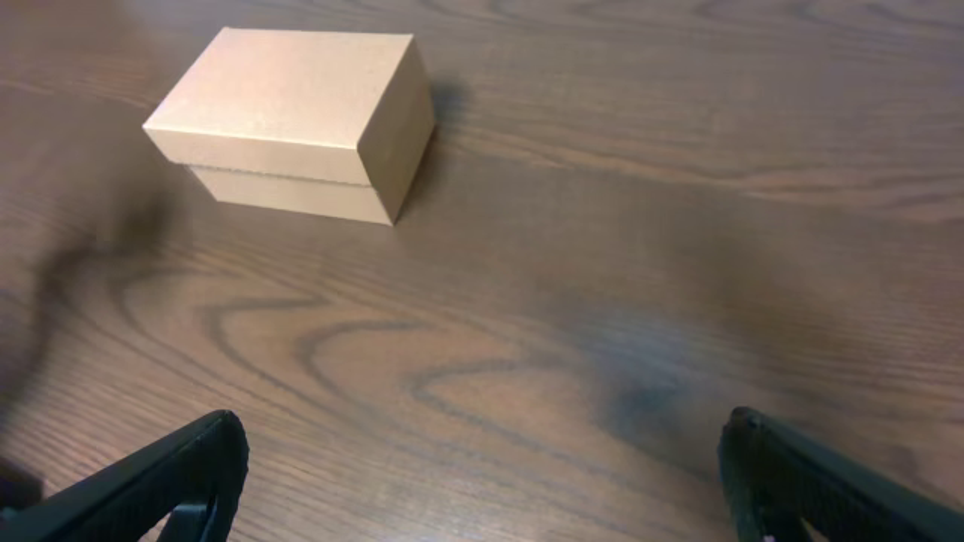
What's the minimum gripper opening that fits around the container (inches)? 6.2 inches
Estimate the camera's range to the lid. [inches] 15.3 inches
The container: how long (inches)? 8.9 inches
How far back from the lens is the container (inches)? 14.5 inches
